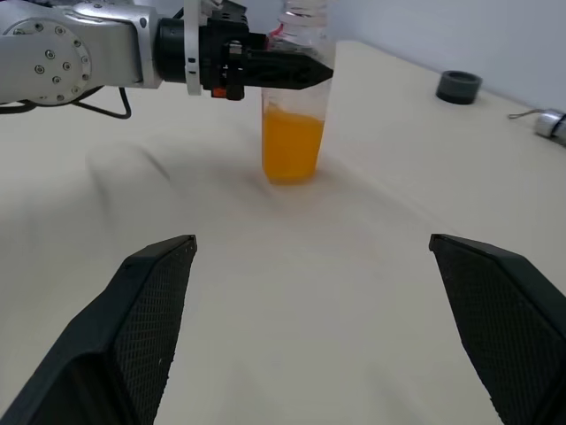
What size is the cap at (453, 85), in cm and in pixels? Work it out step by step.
Real size ~ 6.2 cm
Opposite edges: (439, 81), (477, 93)
Size in the image = sqrt((477 - 439)**2 + (93 - 81)**2) = 40 px
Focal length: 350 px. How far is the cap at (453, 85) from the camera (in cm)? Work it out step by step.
Depth = focal length * real size / size in the image = 350 * 6.2 / 40 = 54.2 cm
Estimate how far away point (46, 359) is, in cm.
5.5
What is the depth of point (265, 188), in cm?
35.4
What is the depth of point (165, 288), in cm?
7.9
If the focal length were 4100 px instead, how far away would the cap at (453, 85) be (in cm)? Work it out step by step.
Depth = focal length * real size / size in the image = 4100 * 6.2 / 40 = 635.5 cm
